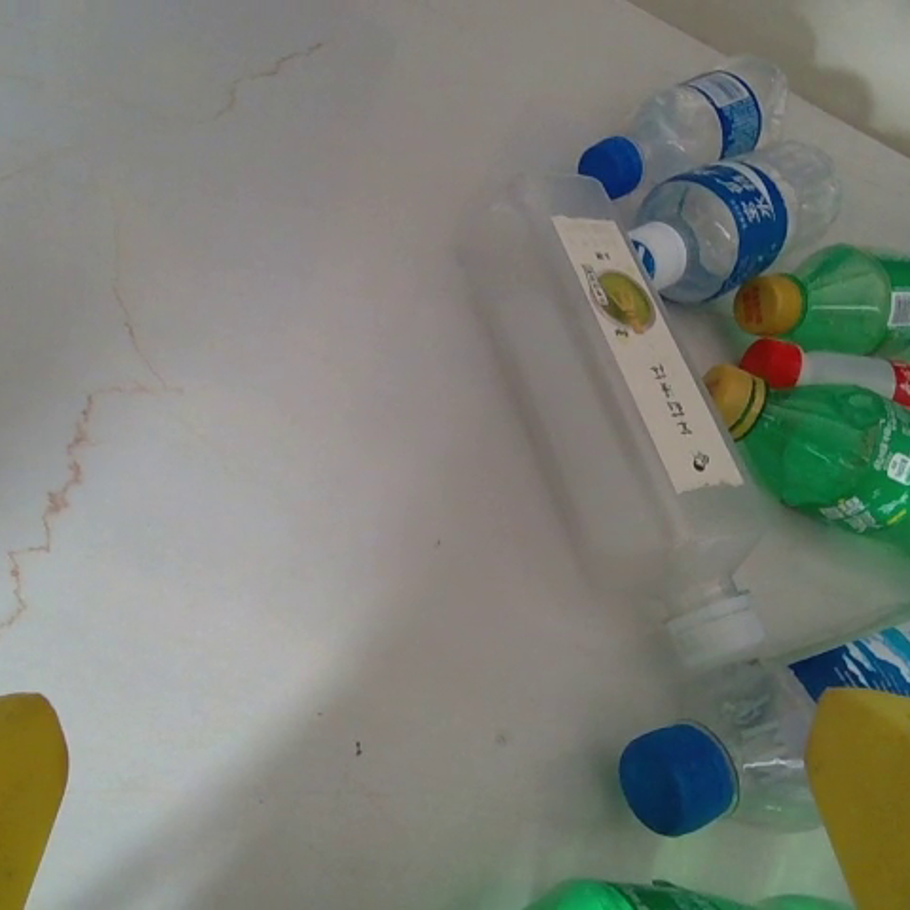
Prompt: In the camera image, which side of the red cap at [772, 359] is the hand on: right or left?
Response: left

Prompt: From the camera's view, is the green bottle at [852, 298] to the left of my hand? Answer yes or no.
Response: no

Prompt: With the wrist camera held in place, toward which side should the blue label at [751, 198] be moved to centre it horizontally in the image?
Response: left

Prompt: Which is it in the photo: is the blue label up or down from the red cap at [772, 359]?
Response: up

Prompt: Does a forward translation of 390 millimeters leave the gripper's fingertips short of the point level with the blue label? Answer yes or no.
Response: no

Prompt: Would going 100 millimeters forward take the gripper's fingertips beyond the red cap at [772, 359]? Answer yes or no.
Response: no

